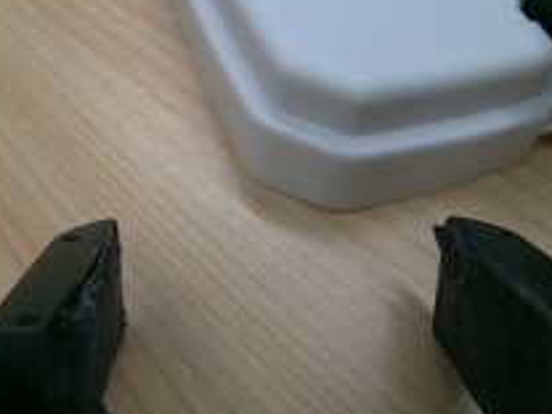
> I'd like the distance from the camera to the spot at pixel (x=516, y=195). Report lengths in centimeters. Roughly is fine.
13 cm.
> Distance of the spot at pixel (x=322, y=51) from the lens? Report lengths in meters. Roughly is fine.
I'd estimate 0.11 m.
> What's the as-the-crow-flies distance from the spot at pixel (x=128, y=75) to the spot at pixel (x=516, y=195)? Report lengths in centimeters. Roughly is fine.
roughly 10 cm
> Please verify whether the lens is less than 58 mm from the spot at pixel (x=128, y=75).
No
